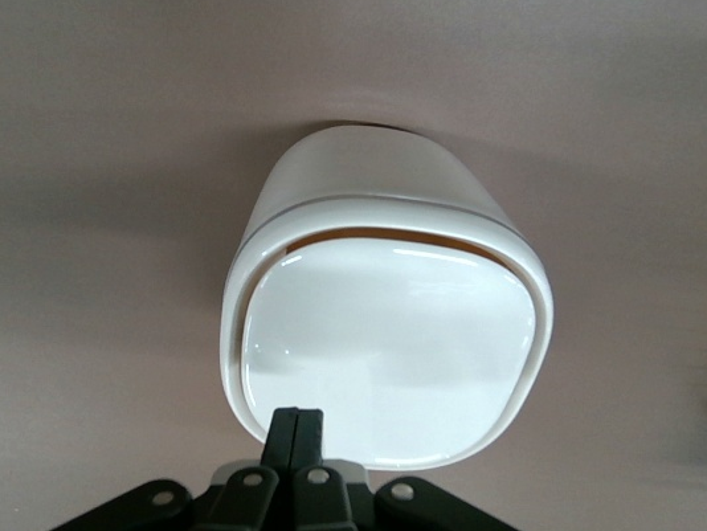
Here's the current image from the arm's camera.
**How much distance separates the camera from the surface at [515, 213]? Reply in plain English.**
Around 32.4 cm.

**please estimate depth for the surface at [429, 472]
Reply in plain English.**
Somewhere near 45.0 cm.

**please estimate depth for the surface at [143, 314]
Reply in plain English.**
Looks like 35.9 cm.

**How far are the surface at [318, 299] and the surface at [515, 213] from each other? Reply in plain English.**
roughly 18.5 cm

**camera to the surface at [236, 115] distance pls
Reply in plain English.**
Looks like 28.8 cm.

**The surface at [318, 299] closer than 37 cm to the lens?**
Yes.

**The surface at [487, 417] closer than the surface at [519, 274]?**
No.

